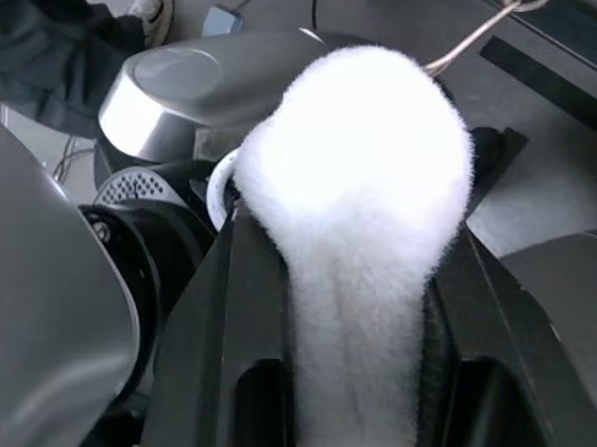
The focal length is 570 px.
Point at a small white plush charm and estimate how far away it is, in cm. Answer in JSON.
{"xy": [351, 178], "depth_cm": 6.9}
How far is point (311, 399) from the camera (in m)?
0.070
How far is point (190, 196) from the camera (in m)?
0.247
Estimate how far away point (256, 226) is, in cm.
7.6
